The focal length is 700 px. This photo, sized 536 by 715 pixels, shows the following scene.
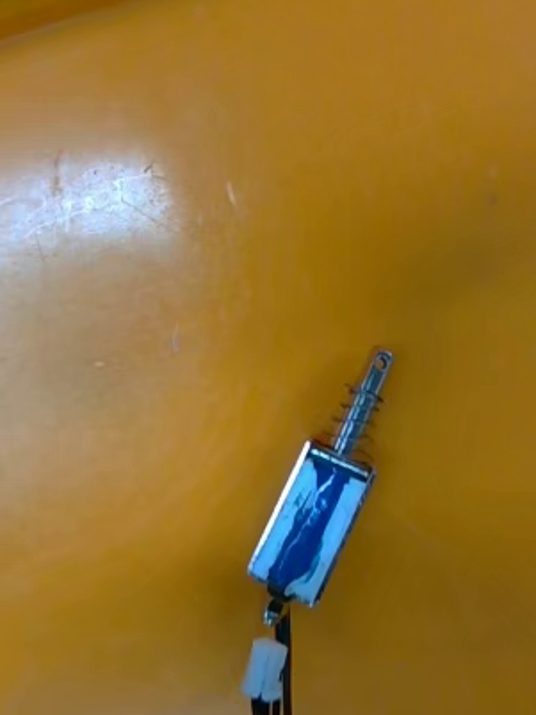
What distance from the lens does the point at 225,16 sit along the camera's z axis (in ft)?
0.471

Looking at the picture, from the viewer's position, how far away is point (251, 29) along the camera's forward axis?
14.4cm

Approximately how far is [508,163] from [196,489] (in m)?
0.093

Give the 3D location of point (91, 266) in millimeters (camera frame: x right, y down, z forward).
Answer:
(-37, -19, 146)

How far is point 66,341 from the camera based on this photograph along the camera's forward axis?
0.481 ft

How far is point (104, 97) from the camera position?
0.469 feet

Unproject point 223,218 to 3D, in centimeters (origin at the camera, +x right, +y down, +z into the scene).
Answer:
(-0.9, -2.8, 14.7)

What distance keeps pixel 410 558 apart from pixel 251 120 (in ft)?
0.326

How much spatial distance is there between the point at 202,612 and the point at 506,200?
0.110 metres

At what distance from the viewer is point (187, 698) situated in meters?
0.155

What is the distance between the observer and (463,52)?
0.483 feet

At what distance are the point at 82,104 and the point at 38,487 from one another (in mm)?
81

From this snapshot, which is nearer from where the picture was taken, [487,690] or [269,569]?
[269,569]

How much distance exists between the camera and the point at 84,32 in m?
0.142

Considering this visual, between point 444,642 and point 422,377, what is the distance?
0.061 m

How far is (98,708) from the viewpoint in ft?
0.506

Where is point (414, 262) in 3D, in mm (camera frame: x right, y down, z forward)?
(30, -19, 150)

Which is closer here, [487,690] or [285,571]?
[285,571]

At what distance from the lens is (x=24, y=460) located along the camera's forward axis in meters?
0.148

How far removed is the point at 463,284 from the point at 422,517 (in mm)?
51
